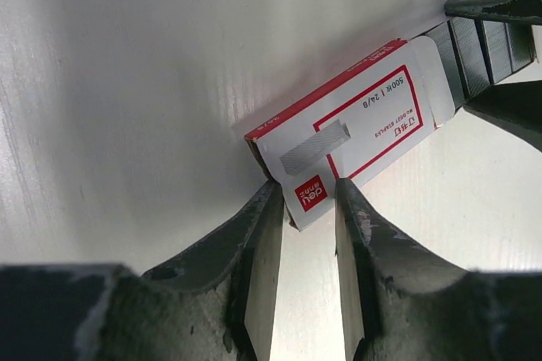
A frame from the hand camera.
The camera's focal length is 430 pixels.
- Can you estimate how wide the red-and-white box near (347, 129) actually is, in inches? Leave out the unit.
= 1.5
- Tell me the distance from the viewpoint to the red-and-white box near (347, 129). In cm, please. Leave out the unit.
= 14.7
